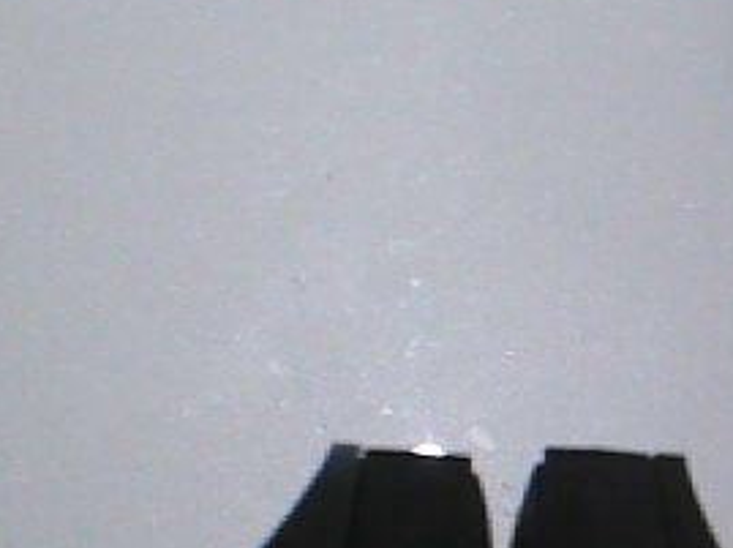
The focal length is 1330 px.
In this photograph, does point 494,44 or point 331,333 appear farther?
point 494,44

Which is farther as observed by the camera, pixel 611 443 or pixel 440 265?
pixel 440 265

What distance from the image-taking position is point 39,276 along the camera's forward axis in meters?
0.42

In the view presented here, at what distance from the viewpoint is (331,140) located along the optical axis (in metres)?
0.45

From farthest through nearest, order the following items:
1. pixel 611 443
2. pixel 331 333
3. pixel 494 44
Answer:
1. pixel 494 44
2. pixel 331 333
3. pixel 611 443

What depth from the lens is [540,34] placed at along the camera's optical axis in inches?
19.03

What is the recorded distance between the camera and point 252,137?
45.7 cm

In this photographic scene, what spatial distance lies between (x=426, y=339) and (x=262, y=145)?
0.326 ft

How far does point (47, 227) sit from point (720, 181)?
217 millimetres

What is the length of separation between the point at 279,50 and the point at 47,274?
121 mm

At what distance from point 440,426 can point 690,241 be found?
104mm

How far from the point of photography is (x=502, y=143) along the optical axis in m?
0.45

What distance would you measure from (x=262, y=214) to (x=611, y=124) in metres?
0.12

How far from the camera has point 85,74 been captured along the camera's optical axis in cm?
48.3

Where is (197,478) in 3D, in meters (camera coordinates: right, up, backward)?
(-0.045, -0.055, -0.372)

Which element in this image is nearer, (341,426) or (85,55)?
(341,426)

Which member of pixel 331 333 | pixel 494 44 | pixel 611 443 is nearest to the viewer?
pixel 611 443

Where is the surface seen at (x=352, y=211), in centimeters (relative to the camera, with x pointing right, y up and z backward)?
(-0.4, 2.0, -43.2)

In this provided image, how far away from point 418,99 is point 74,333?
0.14 metres

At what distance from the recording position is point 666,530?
0.331 feet

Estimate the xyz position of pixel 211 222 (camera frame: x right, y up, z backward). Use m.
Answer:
(-0.049, 0.017, -0.433)

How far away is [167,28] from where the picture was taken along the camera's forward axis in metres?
0.50

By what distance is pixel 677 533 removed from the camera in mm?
100
